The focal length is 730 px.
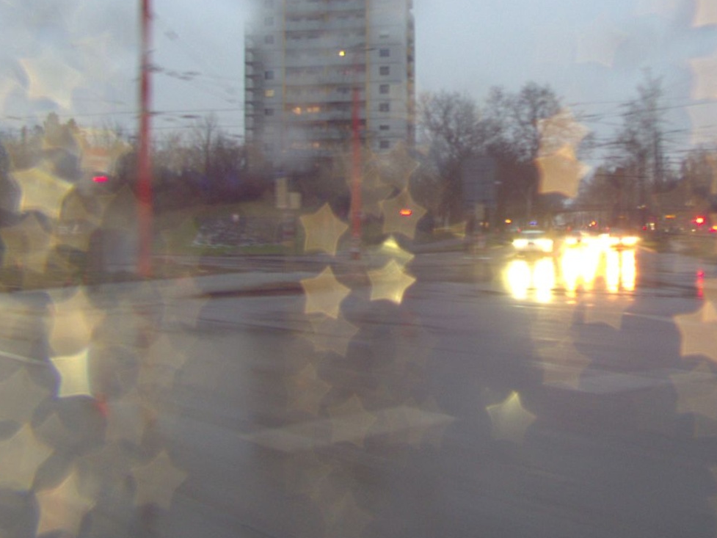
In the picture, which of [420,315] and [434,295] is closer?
[420,315]

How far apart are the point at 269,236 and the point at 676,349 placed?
196 ft

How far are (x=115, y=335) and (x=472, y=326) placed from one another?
5.24 meters

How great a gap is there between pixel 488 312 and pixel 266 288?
936 cm

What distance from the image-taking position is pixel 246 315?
13.1 m

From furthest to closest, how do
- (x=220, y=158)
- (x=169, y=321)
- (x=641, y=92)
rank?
1. (x=220, y=158)
2. (x=641, y=92)
3. (x=169, y=321)

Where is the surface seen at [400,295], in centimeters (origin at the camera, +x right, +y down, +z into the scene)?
(96, 57, 1669)

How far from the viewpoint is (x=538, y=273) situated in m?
43.9

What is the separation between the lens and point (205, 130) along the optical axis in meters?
73.4

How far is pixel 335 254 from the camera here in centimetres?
6160

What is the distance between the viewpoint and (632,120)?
2179 inches

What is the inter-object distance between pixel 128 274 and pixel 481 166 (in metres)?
28.5

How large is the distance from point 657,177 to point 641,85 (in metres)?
7.02

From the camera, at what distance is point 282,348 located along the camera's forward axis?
1083 inches

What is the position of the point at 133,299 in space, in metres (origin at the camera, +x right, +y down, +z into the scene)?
(-5.24, 0.67, 17.40)

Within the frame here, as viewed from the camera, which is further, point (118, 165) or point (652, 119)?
point (652, 119)

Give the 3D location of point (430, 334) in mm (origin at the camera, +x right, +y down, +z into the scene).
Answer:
(1015, 886, 10371)

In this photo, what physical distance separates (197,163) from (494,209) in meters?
37.6

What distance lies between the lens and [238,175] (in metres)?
78.2

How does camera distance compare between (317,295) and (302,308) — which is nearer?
(302,308)

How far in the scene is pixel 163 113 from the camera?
59.5 feet

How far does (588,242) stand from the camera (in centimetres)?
5696

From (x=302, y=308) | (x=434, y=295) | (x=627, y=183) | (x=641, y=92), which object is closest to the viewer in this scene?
(x=302, y=308)
